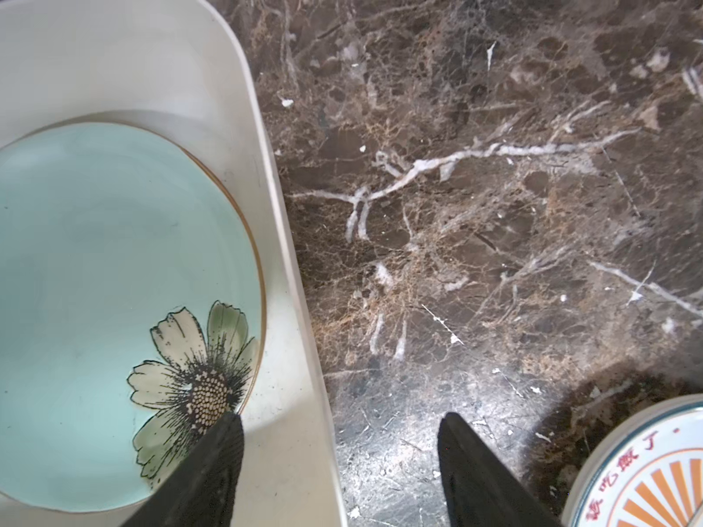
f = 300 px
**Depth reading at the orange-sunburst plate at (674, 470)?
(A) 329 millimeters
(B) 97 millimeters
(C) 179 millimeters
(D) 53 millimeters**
(C) 179 millimeters

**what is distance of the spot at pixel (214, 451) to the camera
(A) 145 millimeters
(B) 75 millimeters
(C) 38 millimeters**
(B) 75 millimeters

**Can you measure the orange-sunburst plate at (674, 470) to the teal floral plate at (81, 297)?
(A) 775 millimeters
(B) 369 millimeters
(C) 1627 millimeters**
(B) 369 millimeters

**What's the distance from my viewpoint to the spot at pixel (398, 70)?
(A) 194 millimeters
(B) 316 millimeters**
(A) 194 millimeters

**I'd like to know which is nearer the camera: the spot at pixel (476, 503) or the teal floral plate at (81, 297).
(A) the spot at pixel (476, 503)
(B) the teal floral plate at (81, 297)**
(A) the spot at pixel (476, 503)

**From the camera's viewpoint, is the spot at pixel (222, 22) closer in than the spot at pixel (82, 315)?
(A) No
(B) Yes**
(B) Yes

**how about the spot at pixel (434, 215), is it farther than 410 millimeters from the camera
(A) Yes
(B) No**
(B) No

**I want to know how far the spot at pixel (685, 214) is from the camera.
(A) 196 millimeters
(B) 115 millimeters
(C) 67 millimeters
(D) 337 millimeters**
(A) 196 millimeters

